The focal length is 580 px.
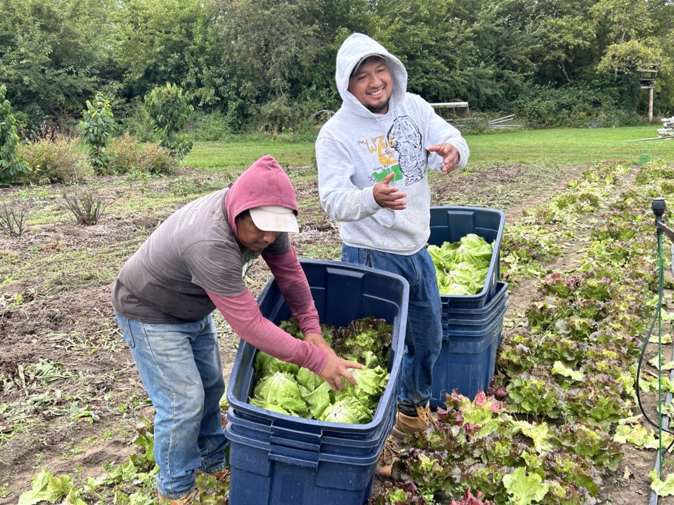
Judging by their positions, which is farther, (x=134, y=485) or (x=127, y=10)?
(x=127, y=10)

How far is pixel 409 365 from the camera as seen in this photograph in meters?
3.28

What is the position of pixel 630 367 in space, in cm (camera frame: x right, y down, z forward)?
(208, 81, 411)

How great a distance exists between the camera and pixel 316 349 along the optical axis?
228 centimetres

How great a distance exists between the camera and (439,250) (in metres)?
4.22

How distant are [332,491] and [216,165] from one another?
1494cm

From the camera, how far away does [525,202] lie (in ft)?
34.7

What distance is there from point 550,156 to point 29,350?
16115 mm

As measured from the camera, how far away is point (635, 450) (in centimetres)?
338

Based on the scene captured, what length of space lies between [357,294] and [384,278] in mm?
225

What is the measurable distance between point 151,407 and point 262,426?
2.09m

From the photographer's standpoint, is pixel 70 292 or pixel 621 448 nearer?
pixel 621 448

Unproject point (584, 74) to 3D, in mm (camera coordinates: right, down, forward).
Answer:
(16066, -11574, 37719)

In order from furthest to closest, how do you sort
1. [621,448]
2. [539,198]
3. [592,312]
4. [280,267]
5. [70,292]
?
1. [539,198]
2. [70,292]
3. [592,312]
4. [621,448]
5. [280,267]

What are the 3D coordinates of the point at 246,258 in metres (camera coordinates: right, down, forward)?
(-0.38, 0.02, 2.43)

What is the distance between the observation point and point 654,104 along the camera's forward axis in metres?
38.2

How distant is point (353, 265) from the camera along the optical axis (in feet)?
9.60

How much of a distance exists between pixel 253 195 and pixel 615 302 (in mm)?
3965

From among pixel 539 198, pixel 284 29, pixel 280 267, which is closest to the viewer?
pixel 280 267

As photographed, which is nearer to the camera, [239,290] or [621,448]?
[239,290]

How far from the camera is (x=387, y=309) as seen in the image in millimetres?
2957

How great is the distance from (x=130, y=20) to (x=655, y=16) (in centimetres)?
3291

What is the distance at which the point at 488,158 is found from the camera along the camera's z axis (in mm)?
17484
